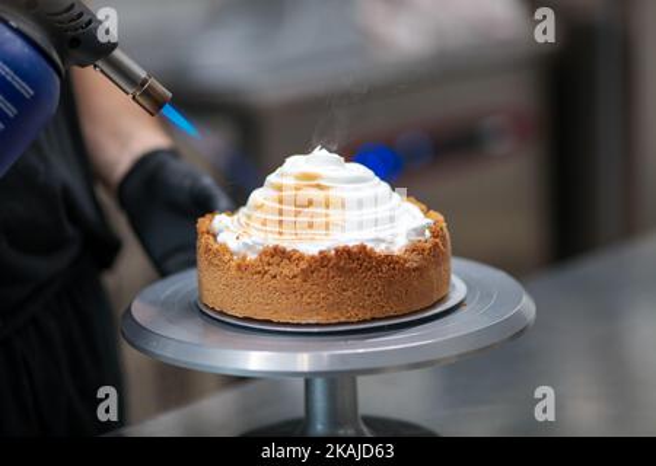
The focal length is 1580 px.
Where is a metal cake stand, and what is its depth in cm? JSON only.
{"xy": [330, 350], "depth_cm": 110.7}
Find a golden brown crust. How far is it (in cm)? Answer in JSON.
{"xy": [325, 280], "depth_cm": 116.7}
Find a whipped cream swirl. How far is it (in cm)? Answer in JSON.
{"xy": [322, 208], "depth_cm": 119.0}
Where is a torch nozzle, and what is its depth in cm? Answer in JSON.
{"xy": [134, 82], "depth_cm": 118.4}
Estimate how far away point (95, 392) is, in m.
1.53
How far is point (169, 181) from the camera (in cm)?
145.4
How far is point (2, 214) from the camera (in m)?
1.41
